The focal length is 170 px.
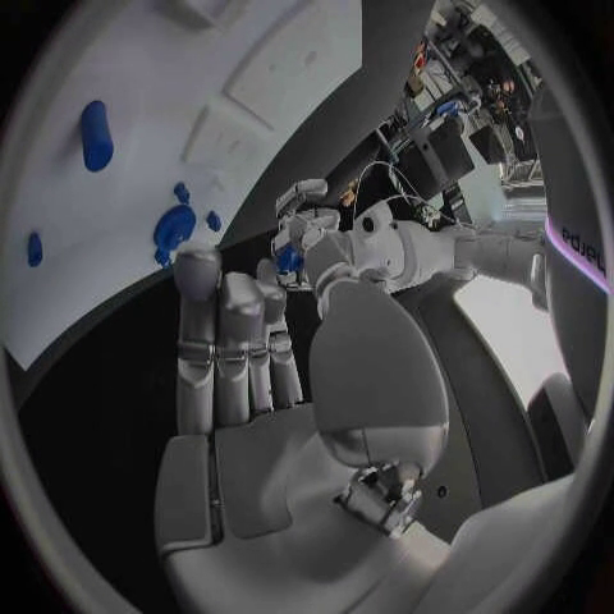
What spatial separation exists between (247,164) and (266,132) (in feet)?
0.165

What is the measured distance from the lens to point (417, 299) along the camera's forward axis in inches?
87.83

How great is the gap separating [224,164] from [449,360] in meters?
2.035

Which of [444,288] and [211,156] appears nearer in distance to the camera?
[211,156]

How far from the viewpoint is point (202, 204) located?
0.202 meters

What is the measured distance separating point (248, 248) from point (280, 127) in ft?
2.981

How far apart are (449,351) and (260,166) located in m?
2.032

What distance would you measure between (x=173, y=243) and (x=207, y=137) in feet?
0.374

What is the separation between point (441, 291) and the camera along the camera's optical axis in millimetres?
1876

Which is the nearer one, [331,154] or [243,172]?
[243,172]

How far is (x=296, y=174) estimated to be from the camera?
1.260 ft

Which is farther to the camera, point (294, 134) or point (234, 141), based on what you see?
point (294, 134)

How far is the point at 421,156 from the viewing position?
74.8 cm

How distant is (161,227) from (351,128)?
47.2 centimetres

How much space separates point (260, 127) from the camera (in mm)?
163

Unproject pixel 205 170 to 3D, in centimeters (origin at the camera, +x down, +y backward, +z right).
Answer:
(-12.7, -15.8, -11.4)

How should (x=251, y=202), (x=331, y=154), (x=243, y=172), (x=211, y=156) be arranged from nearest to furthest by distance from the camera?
(x=211, y=156)
(x=243, y=172)
(x=251, y=202)
(x=331, y=154)

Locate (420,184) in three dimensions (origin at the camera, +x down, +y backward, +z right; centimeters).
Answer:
(-62.8, -85.0, 75.6)

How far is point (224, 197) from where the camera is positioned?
0.235 meters

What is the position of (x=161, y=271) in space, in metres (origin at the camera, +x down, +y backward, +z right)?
(-0.047, -0.233, -0.241)

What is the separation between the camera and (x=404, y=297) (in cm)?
252.4

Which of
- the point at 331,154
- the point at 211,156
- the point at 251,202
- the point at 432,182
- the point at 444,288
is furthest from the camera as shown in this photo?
the point at 444,288

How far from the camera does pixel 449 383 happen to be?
1203mm
